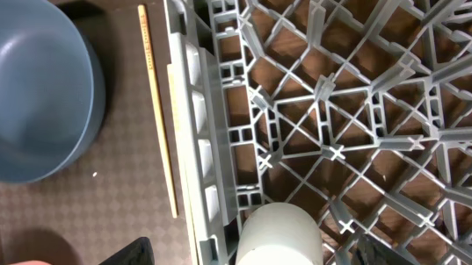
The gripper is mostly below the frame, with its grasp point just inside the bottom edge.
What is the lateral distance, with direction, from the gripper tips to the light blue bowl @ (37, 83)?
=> left by 25.9 cm
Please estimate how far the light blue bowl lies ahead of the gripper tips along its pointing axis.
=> 27.6 cm
